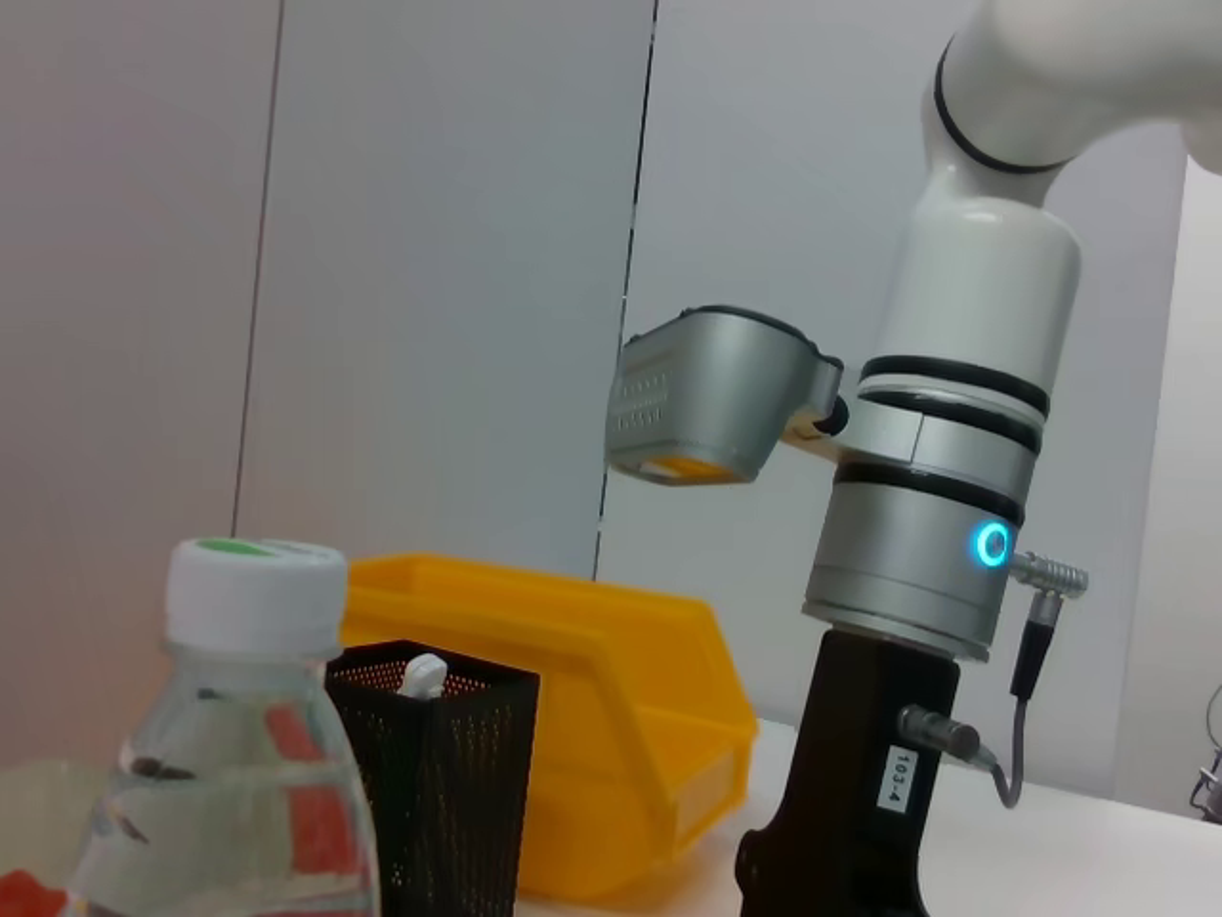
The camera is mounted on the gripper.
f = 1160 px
Planning a pinch grasp on the bottle cap at pixel x=239, y=597: how wide is it? Give it in inches.
0.9 inches
How long would the bottle cap at pixel x=239, y=597 be if I held it up to a ruler? Give it in inches.
1.3 inches
